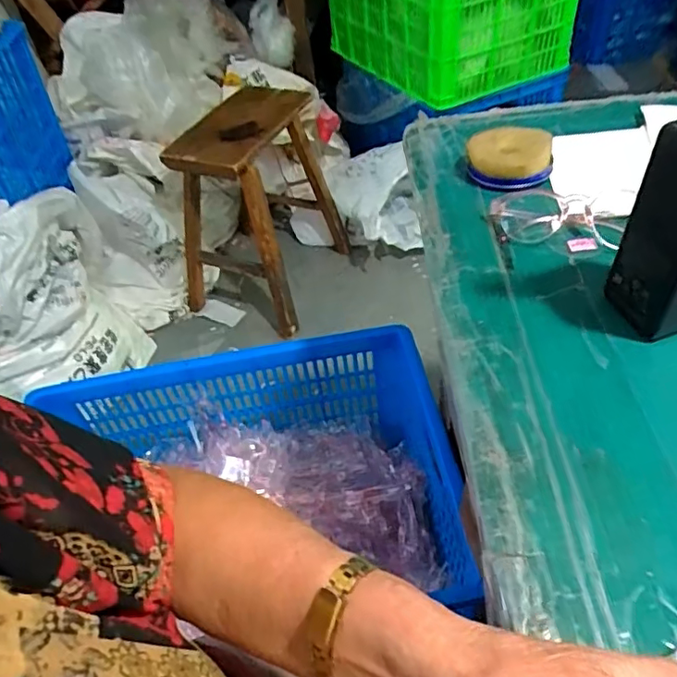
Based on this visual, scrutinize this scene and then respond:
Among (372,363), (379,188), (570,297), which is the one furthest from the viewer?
(379,188)

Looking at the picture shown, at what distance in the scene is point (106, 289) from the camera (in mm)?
1422

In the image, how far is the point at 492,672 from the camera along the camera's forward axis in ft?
0.618

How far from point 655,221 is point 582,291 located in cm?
7.8

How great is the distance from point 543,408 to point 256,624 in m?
0.206

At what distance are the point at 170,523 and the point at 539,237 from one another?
342mm

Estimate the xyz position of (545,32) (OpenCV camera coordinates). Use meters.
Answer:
(0.516, -0.762, 1.438)

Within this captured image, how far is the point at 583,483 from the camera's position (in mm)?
308

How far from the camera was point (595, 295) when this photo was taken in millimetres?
407

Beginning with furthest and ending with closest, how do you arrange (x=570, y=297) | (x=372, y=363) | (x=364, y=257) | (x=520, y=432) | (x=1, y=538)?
(x=364, y=257), (x=372, y=363), (x=570, y=297), (x=520, y=432), (x=1, y=538)

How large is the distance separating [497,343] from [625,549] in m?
0.149

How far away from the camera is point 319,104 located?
1.594m

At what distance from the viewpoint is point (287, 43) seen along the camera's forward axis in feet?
5.833

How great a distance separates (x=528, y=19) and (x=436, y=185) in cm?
113.0

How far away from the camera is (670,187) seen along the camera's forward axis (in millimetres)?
325

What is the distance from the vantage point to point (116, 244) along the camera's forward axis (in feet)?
4.525

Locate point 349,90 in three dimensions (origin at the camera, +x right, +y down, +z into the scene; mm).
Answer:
(31, -736, 1693)

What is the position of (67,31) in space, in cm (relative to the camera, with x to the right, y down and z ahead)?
(-72.8, -82.0, 152.1)

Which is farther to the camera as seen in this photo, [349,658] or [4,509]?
[349,658]

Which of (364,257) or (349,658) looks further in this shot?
(364,257)

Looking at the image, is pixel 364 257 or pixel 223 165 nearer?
pixel 223 165

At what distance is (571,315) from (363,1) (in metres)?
1.351

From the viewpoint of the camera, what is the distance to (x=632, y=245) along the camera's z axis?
365 mm
